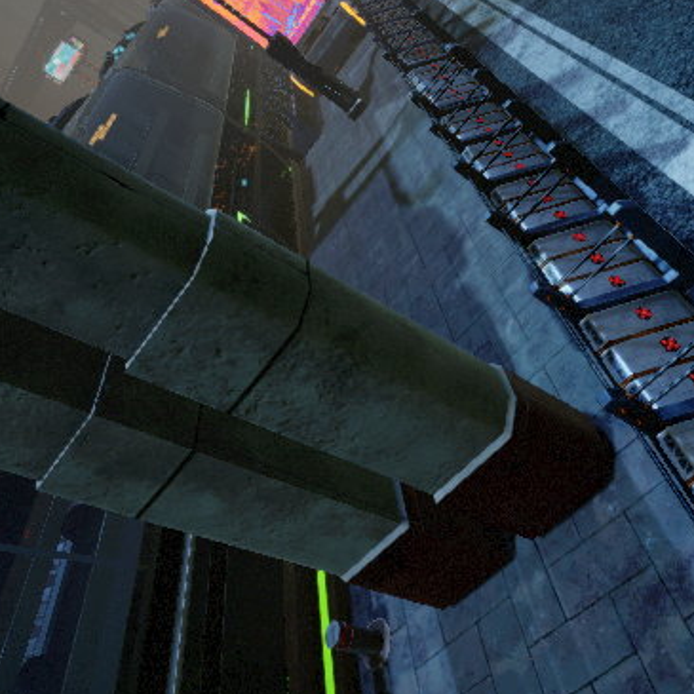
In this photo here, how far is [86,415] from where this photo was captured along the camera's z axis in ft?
12.5

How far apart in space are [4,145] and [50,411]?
5.18ft

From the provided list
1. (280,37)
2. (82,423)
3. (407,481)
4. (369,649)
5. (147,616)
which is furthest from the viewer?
(280,37)

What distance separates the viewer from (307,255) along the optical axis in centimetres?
1565

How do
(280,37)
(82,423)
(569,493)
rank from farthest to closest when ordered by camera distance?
(280,37), (569,493), (82,423)

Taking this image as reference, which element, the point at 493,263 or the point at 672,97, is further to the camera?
the point at 493,263

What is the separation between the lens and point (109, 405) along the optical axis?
12.6 feet

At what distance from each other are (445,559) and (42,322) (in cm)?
355

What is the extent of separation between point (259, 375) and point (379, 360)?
726mm

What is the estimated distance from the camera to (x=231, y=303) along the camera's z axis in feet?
10.9

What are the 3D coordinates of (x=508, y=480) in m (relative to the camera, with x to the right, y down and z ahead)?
(1.22, 0.97, 4.59)

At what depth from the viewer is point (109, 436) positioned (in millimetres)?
3865

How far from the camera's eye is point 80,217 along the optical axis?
118 inches

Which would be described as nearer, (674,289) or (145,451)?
(145,451)

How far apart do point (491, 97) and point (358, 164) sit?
15.0ft

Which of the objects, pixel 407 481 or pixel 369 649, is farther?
pixel 369 649

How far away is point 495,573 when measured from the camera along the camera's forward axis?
5.50 metres

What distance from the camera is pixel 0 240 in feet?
9.90

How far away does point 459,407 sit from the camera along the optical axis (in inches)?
161

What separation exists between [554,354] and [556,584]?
2.07 m

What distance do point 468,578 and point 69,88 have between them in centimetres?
7299

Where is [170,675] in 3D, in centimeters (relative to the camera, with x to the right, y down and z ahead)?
(-141, 263, 543)

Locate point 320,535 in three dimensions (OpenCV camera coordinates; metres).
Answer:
(-0.18, 1.38, 4.78)
